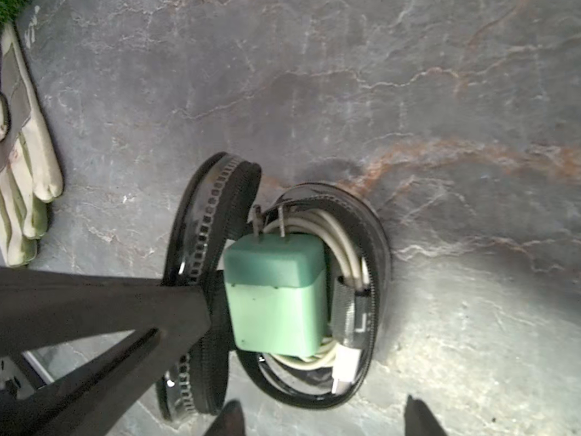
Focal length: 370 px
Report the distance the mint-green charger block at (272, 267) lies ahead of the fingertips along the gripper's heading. Close to 0.044 m.
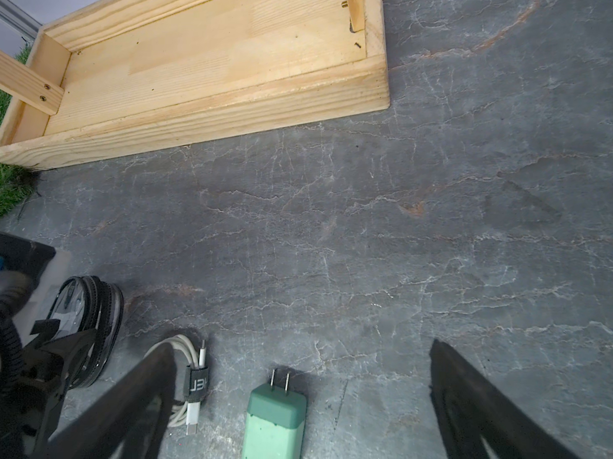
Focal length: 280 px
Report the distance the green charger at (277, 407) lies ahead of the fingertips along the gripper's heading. Close to 0.062 m.
